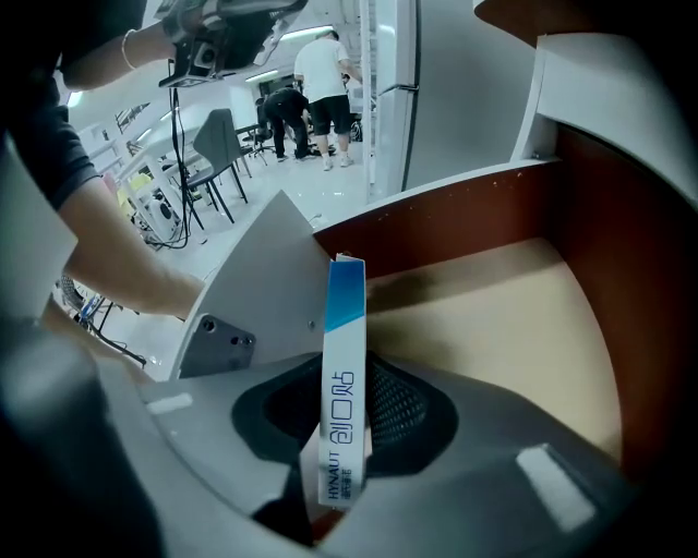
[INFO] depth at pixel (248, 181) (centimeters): 181.4
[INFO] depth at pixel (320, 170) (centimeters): 176.2
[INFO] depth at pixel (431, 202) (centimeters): 13.1
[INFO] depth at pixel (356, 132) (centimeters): 279.9
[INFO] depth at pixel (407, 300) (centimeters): 18.4
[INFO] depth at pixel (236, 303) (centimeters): 8.6
